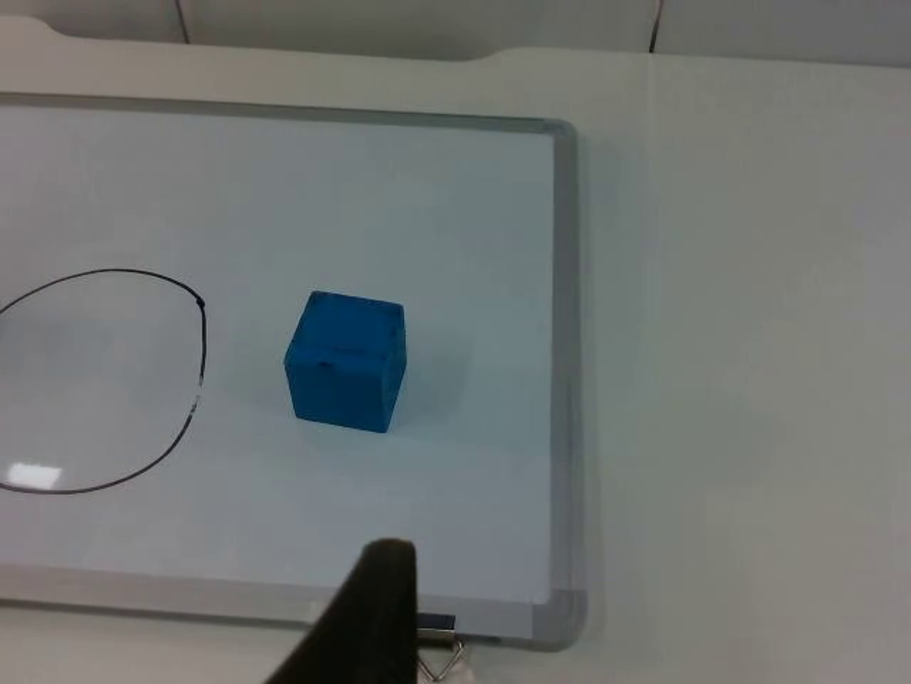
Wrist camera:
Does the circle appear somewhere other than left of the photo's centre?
No.

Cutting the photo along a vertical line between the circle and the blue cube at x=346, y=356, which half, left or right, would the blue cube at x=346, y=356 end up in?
Right.

